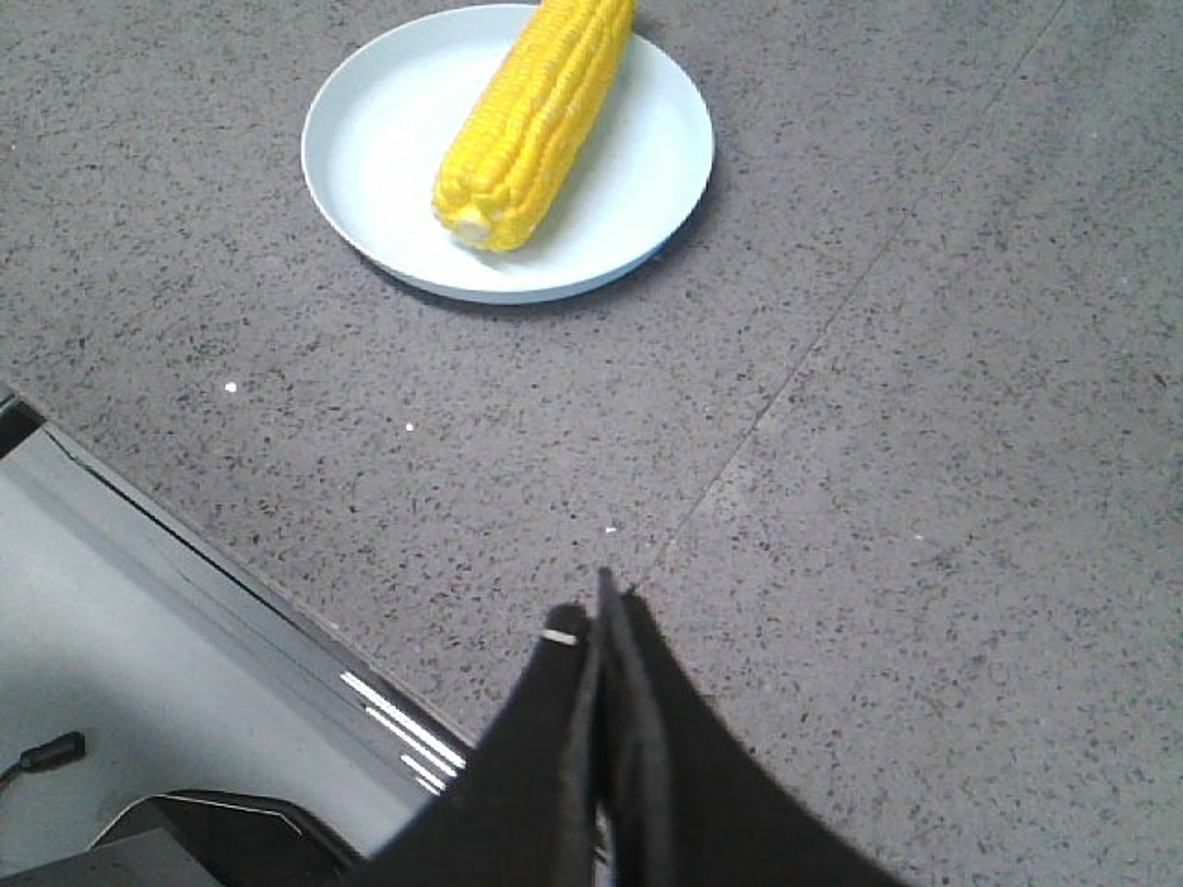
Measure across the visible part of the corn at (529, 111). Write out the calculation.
Physical span: about 4.7 cm
Endpoints: (486, 89), (585, 140)
Apparent span = sqrt((585 - 486)^2 + (140 - 89)^2) = 111 px
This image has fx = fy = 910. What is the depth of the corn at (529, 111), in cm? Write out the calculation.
Depth = focal length * physical span / apparent span = 910 * 4.7 / 111 = 38.5 cm
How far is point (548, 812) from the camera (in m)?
0.07
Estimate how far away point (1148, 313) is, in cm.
38.9
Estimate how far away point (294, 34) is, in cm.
47.2
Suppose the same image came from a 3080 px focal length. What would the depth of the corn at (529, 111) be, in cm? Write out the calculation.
Depth = focal length * physical span / apparent span = 3080 * 4.7 / 111 = 130.4 cm
